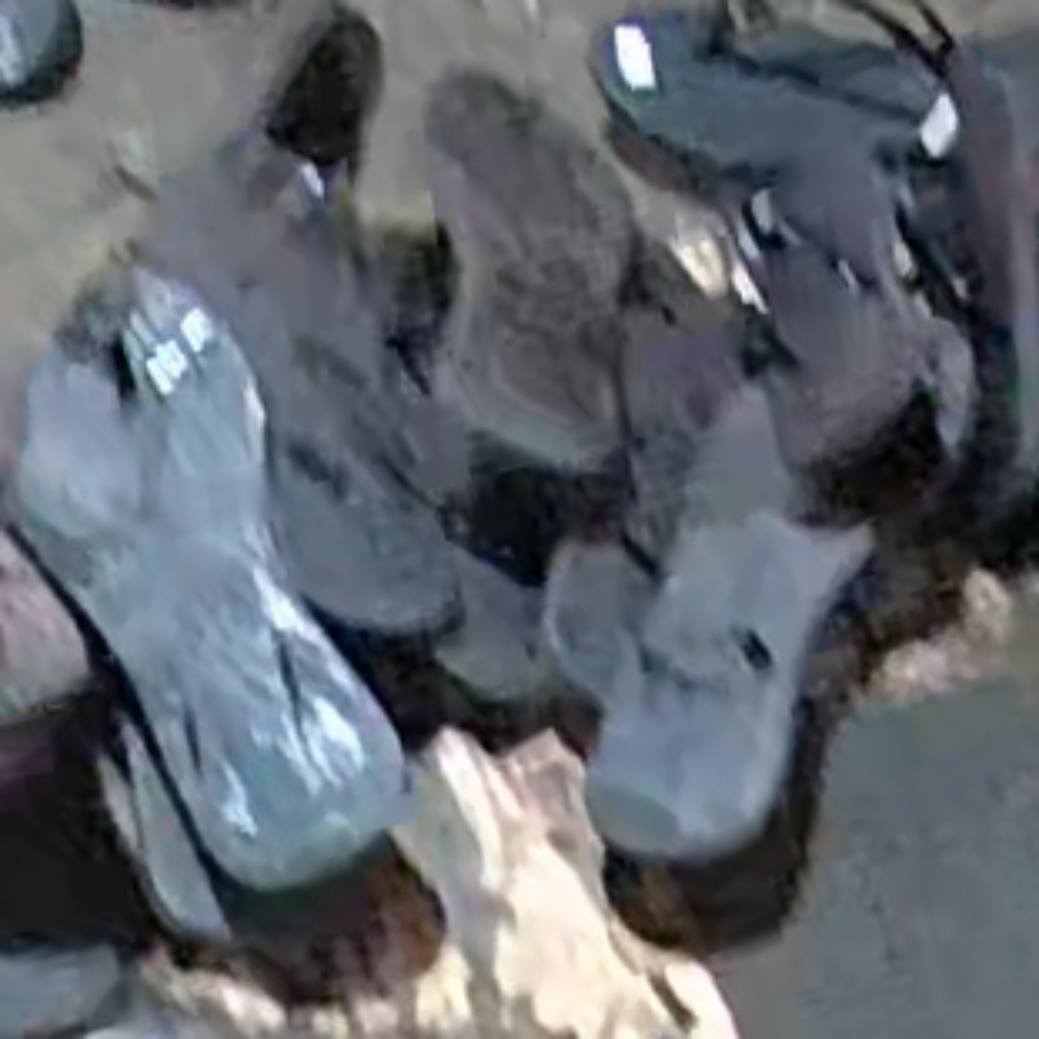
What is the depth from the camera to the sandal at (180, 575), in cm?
72.0
